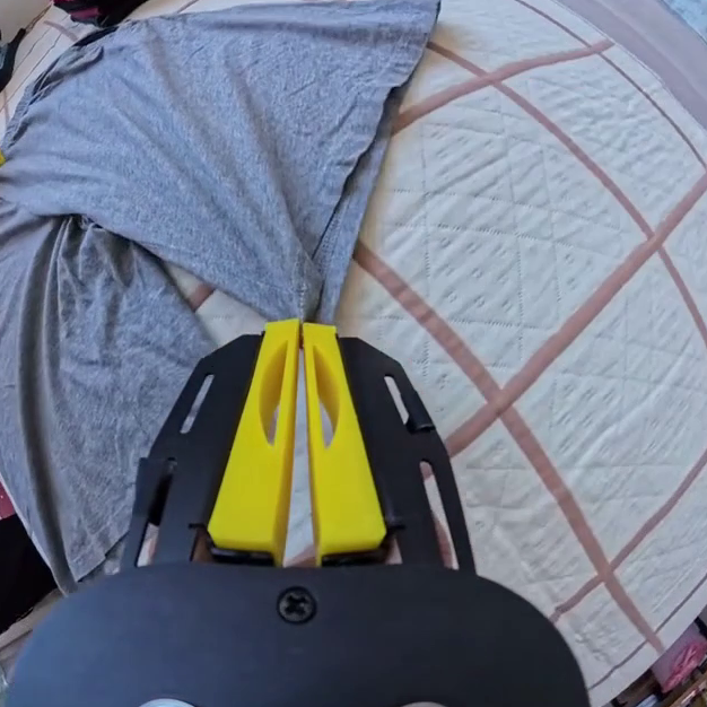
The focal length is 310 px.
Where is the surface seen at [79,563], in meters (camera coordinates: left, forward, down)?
(0.241, 0.173, 0.192)

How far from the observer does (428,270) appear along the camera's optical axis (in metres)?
0.174

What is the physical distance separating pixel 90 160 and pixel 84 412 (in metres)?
0.222

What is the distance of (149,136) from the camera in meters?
0.184

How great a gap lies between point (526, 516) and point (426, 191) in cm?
20.2

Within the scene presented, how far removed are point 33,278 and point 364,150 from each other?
287mm

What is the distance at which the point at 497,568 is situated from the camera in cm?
15.9

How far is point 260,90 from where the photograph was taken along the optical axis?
182mm

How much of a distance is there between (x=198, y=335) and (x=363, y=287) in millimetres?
101

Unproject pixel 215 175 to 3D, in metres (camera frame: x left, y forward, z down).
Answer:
(0.088, 0.178, -0.120)

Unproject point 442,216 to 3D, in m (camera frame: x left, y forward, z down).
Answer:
(-0.054, 0.176, -0.081)

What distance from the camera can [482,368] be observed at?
0.556 ft

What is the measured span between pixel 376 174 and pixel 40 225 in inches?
11.52

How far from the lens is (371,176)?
175 millimetres

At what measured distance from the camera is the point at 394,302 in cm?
17.4

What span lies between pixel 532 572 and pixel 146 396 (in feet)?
0.908

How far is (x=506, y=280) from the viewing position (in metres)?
0.172

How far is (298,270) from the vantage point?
0.565ft
